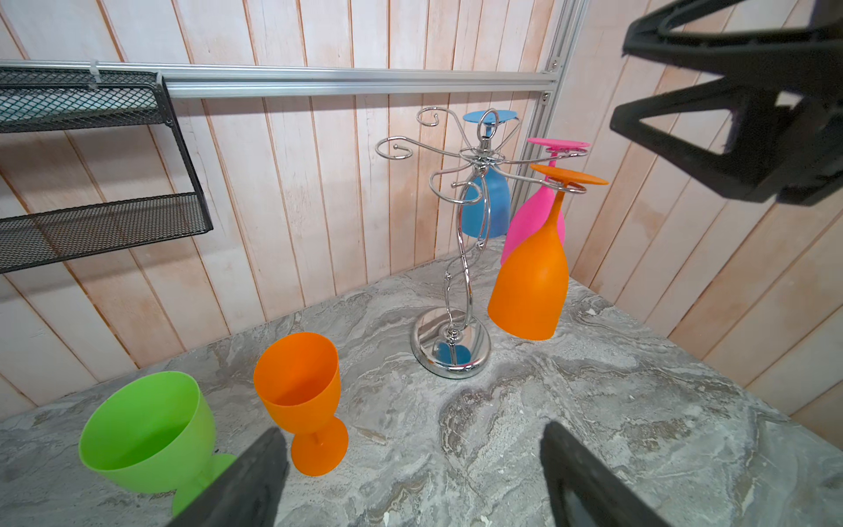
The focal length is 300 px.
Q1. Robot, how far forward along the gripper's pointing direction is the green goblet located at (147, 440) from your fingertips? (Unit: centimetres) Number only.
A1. 13.5

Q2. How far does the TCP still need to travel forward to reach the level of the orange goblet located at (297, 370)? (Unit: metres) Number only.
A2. 0.204

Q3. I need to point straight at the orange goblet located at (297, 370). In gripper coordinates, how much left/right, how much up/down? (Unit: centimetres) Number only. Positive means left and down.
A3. [+13.4, +16.6]

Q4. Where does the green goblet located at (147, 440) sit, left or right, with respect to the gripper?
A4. left

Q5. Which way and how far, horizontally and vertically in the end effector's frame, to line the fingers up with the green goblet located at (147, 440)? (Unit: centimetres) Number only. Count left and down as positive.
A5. [+26.4, +18.6]

